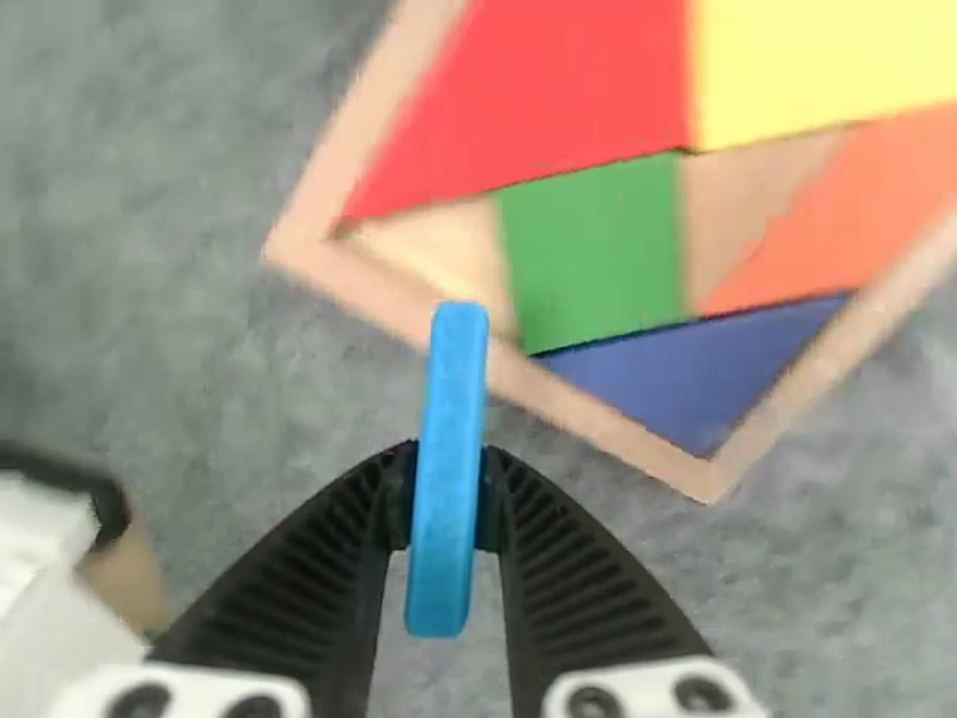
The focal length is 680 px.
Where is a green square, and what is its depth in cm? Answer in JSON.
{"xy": [592, 253], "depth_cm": 14.1}
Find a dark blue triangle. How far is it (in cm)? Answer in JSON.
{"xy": [685, 380], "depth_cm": 16.0}
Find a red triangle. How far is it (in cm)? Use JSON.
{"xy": [540, 89], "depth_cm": 12.6}
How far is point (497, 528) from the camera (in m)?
0.113
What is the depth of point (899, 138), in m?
0.137
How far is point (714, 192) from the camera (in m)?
0.140
